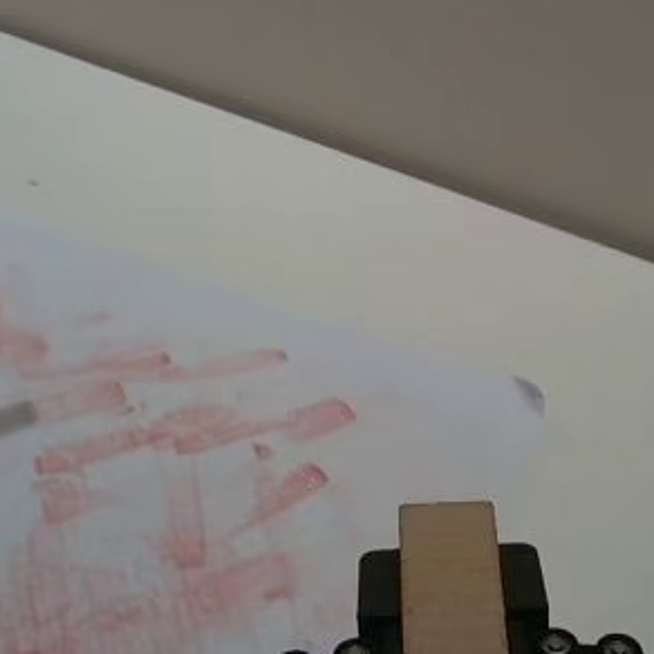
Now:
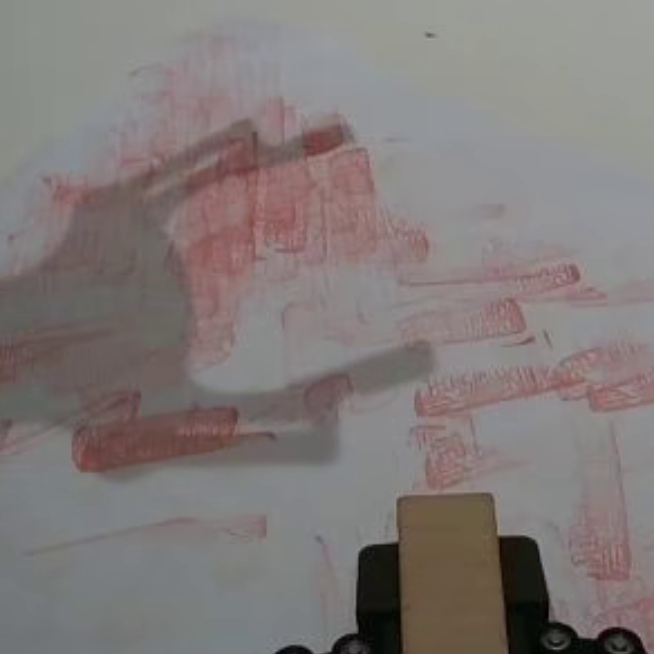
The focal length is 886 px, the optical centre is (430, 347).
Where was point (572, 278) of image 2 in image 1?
[163, 362]
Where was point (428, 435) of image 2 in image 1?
[46, 487]
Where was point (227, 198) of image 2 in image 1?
out of view
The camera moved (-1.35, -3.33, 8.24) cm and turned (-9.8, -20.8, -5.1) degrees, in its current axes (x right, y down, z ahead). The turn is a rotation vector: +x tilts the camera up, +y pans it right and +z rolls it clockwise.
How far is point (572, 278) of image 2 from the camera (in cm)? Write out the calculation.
Match in image 1: (163, 362)
Lens distortion: small
Without the rotation = (163, 362) rotated by (9.8, 20.8, 5.1) degrees = (498, 201)
Shift in y = 201 - 278 = -77 px
Pixels from centre = 201 - 347 = -146 px
Depth = (focal length × move down - pixels from centre × move ahead) / shift = (886 × (-3.33) - (-146) × 8.24) / (-77) = (-2950.38 - (-1203.04)) / (-77) = -1747.34 / (-77) = 22.7 cm
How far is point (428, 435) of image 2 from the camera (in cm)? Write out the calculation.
Match in image 1: (46, 487)
Lens distortion: small
Without the rotation = (46, 487) rotated by (9.8, 20.8, 5.1) degrees = (388, 310)
Shift in y = 310 - 435 = -125 px
Pixels from centre = 310 - 347 = -37 px
Depth = (focal length × move down - pixels from centre × move ahead) / shift = (886 × (-3.33) - (-37) × 8.24) / (-125) = (-2950.38 - (-304.88)) / (-125) = -2645.5 / (-125) = 21.2 cm
